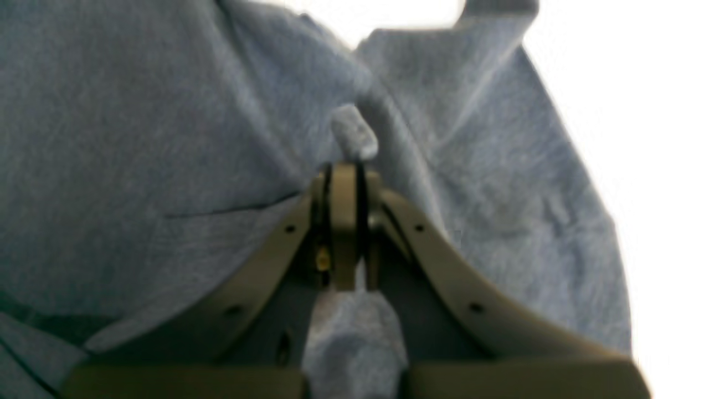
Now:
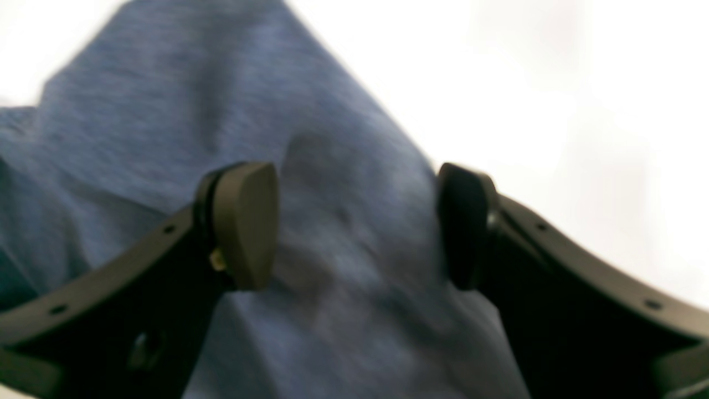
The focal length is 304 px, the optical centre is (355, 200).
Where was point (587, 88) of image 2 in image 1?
[651, 179]
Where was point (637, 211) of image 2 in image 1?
[656, 246]
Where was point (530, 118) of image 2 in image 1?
[623, 184]
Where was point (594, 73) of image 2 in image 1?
[655, 173]
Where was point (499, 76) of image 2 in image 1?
[615, 156]
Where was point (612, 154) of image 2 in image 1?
[653, 215]
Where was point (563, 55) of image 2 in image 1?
[645, 158]
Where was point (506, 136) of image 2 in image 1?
[610, 188]
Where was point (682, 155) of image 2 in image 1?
[680, 226]
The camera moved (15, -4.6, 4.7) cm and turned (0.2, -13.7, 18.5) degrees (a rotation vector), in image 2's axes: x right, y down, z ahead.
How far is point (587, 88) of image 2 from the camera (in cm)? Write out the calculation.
In image 1: (651, 179)
Lens distortion: small
Without the rotation = (651, 179) rotated by (-0.2, 13.7, -18.5) degrees = (805, 35)
Disparity in x = 805 - 587 = 218 px
Pixels from centre = 805 - 355 = 450 px
Depth = (focal length · move right - pixels from centre · move ahead) / disparity = (304 · 15 - 450 · 4.7) / 218 = (4560 - 2115) / 218 = 2445 / 218 = 11.2 cm
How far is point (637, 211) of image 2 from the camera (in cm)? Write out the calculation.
In image 1: (656, 246)
Lens distortion: small
Without the rotation = (656, 246) rotated by (-0.2, 13.7, -18.5) degrees = (848, 116)
Disparity in x = 848 - 637 = 211 px
Pixels from centre = 848 - 355 = 493 px
Depth = (focal length · move right - pixels from centre · move ahead) / disparity = (304 · 15 - 493 · 4.7) / 211 = (4560 - 2317.1) / 211 = 2242.9 / 211 = 10.6 cm
